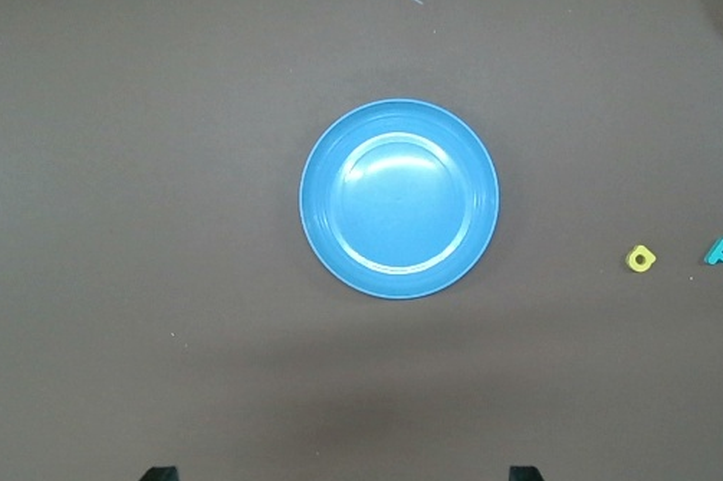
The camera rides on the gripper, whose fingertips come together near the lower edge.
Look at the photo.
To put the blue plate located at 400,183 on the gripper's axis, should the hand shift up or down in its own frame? up
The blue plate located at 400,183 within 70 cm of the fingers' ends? yes
